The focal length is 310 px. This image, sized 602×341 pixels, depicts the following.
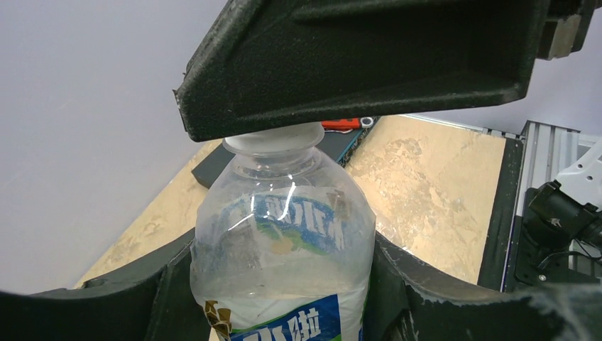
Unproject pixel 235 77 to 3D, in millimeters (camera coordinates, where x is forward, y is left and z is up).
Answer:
(71, 16, 22)

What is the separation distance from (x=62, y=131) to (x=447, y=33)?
2.164 ft

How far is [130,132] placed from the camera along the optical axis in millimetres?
650

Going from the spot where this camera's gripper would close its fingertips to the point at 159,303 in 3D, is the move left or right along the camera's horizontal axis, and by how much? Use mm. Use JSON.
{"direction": "left", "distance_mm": 29}

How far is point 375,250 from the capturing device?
0.103m

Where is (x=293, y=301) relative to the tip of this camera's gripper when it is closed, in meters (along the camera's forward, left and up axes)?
(-0.056, -0.004, -0.015)

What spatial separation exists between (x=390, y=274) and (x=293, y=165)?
0.137 ft

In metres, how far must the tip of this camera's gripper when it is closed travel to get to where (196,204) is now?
0.616

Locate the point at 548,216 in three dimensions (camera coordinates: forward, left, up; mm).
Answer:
(455, -366, -67)

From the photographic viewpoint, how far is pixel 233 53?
6.9 cm

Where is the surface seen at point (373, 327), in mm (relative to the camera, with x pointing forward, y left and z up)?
(99, -22, -51)

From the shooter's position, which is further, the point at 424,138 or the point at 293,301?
the point at 424,138

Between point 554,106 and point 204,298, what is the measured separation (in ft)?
2.688

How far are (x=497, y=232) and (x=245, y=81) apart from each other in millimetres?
630

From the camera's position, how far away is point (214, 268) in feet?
0.311

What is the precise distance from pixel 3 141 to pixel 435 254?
740 mm

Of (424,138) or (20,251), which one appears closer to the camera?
(20,251)

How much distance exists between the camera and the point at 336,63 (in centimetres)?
7.2

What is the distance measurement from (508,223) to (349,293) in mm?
606

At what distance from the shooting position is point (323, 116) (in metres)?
0.075

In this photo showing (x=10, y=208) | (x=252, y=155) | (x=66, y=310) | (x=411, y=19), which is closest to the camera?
(x=66, y=310)

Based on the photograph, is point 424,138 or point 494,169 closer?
point 494,169

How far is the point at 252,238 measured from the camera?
0.299 feet

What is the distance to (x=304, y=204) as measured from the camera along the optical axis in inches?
3.62

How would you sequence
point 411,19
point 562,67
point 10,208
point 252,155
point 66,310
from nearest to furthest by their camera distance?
1. point 66,310
2. point 411,19
3. point 252,155
4. point 10,208
5. point 562,67

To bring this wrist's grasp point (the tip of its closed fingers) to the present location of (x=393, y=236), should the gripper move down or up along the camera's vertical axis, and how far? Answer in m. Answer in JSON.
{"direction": "down", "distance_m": 0.100}

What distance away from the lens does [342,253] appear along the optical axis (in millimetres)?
94
